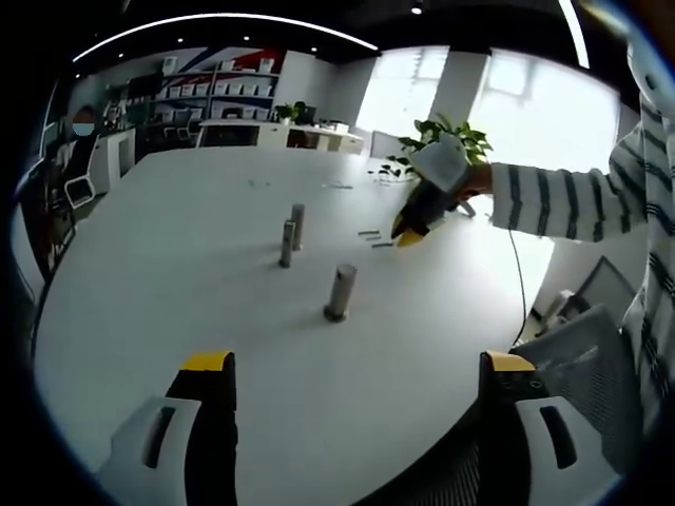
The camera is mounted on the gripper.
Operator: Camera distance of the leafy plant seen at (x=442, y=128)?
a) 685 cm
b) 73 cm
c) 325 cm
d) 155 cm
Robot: b
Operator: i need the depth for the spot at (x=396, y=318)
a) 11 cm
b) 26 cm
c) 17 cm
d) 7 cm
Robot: b
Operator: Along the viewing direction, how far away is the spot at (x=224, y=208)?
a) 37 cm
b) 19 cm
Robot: a
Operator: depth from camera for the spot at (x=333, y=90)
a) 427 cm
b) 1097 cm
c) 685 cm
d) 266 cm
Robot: a
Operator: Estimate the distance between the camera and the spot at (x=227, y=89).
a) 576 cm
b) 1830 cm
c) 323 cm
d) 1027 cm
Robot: c
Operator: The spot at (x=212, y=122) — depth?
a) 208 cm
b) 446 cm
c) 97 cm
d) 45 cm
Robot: a
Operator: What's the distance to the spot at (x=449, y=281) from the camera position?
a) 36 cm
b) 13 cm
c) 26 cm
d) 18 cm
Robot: a
